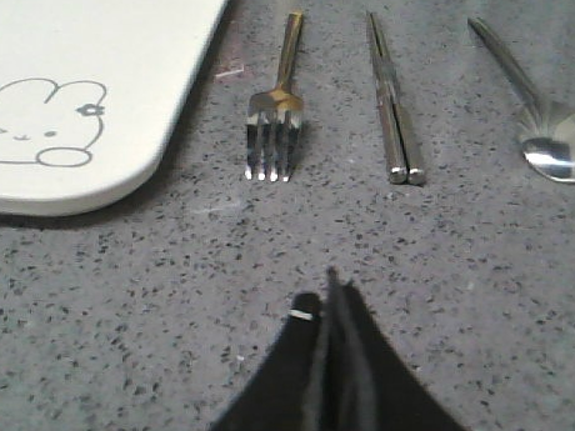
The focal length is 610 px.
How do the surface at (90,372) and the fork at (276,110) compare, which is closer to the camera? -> The surface at (90,372)
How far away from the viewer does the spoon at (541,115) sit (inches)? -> 11.4 in
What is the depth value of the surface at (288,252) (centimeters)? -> 20.9 cm
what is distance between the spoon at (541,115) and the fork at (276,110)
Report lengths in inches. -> 5.2 in
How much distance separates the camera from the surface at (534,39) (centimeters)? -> 37.0 cm
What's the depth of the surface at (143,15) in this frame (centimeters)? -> 36.5 cm
